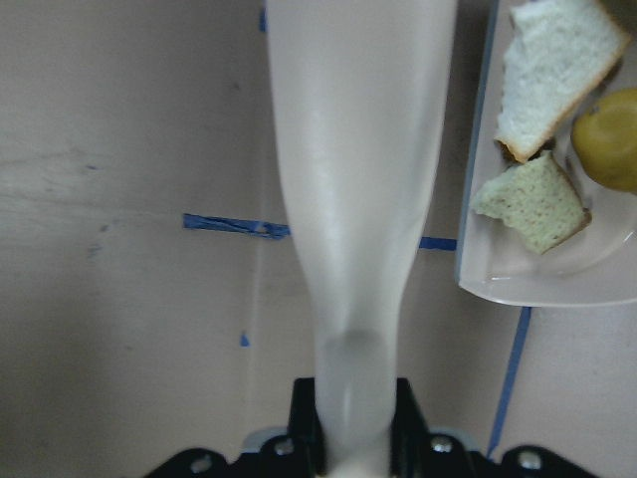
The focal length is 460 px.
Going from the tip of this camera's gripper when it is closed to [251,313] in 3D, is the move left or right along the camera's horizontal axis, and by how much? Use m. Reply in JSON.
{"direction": "left", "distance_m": 0.069}

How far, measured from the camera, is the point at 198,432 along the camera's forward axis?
0.399m

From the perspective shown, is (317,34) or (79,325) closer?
(317,34)

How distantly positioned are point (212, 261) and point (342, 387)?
240 millimetres

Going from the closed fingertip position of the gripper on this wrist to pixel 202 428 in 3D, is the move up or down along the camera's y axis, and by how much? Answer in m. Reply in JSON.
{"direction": "down", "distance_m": 0.104}

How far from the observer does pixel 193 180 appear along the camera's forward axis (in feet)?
1.114

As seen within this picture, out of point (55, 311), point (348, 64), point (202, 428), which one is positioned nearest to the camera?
point (348, 64)

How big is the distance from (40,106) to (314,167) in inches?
10.40

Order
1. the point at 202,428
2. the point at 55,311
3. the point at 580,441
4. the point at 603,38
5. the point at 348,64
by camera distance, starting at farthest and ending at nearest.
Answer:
the point at 580,441 > the point at 202,428 > the point at 55,311 > the point at 603,38 > the point at 348,64

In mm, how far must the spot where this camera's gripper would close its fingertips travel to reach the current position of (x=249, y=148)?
226

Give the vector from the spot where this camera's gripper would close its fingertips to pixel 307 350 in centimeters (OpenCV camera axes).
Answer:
(-2.4, 3.4, 22.8)

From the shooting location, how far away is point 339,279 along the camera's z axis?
0.142m

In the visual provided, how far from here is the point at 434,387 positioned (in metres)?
0.412

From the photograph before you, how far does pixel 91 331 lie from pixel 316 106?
1.002ft

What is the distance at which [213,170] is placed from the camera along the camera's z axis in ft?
1.112

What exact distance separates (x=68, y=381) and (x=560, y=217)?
1.322ft

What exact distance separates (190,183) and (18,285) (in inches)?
5.99

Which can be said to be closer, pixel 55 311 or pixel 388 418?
pixel 388 418

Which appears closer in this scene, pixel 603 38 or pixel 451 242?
pixel 603 38

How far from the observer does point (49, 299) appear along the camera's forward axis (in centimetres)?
35.2

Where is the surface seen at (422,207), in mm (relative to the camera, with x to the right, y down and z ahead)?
(33, -11, 149)

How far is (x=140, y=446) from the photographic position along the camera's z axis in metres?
0.396

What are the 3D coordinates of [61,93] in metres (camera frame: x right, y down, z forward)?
(-0.177, -0.101, 0.313)

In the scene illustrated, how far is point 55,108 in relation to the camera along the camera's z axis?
1.035 feet

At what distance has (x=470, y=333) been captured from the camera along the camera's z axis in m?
0.401

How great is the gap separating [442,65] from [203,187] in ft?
0.750

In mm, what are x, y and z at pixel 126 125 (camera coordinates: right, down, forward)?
(-136, -81, 324)
